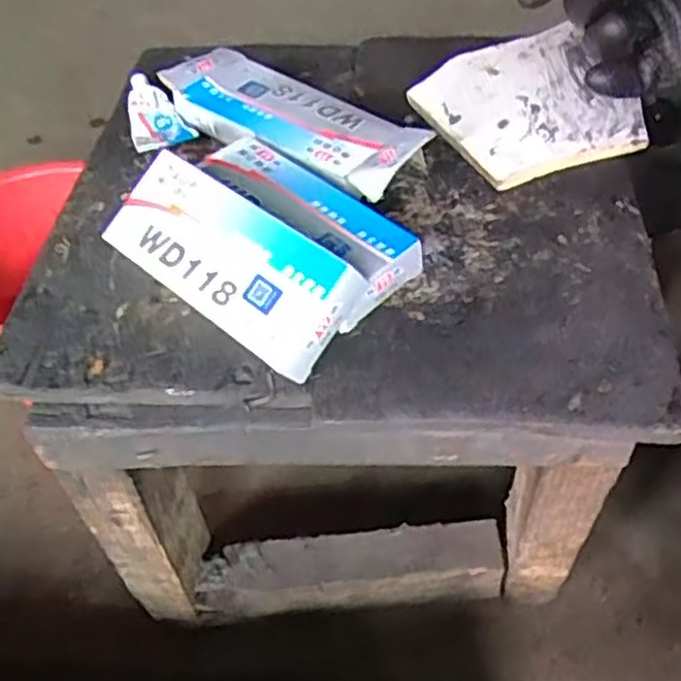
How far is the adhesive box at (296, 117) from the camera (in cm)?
50.0
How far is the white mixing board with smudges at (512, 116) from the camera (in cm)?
52.7
